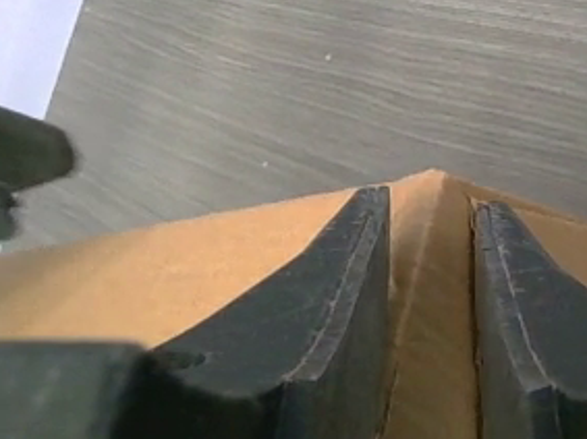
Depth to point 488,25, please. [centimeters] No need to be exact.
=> 37
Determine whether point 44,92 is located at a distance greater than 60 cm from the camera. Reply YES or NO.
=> YES
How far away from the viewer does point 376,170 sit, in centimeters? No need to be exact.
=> 42
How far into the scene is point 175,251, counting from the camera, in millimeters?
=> 217
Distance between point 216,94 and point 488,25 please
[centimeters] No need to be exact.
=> 20
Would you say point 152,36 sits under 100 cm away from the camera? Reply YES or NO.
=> YES
